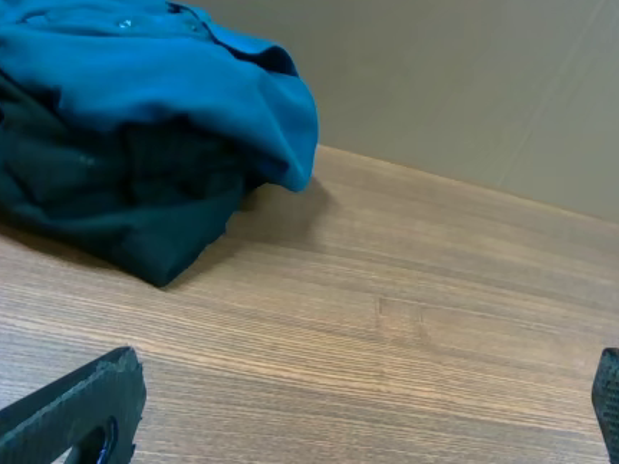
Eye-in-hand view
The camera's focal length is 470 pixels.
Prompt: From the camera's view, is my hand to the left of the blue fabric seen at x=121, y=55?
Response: No.

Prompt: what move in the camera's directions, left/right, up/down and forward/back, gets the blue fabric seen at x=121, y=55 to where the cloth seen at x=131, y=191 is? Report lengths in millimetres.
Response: Right by 5 mm, down by 94 mm and forward by 5 mm.

